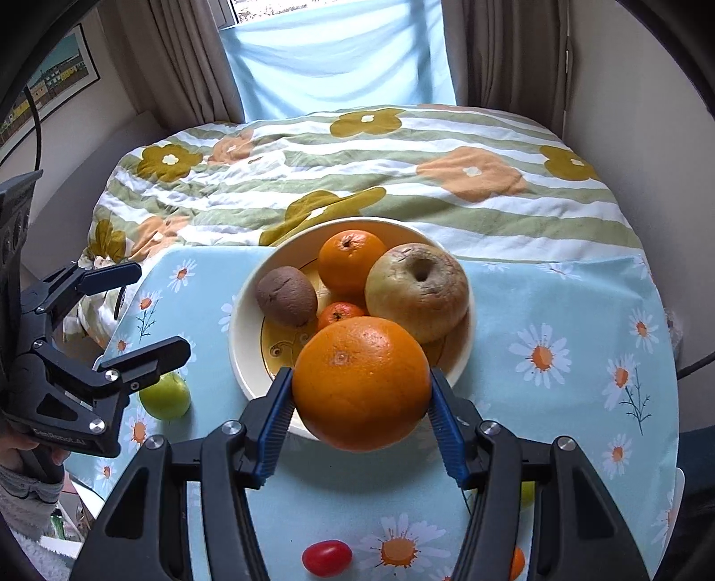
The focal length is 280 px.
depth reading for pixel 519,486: 4.6 centimetres
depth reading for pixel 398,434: 9.0 centimetres
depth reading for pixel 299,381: 9.7 centimetres
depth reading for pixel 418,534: 14.0 centimetres
